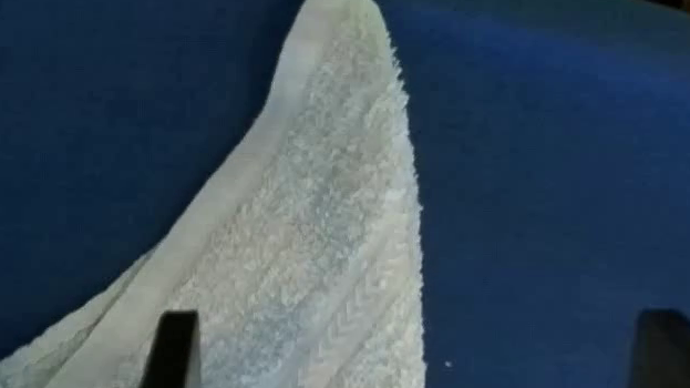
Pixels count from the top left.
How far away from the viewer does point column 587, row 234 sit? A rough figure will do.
299 mm
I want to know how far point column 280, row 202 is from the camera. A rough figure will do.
273 mm
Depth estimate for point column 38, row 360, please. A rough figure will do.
266 mm
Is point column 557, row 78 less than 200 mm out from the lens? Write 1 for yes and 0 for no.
0
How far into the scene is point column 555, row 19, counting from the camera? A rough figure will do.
292 mm
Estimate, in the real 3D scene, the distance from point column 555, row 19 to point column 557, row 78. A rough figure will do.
20 mm
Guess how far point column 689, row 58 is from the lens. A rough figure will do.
298 mm
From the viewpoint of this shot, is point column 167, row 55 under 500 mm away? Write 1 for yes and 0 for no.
1
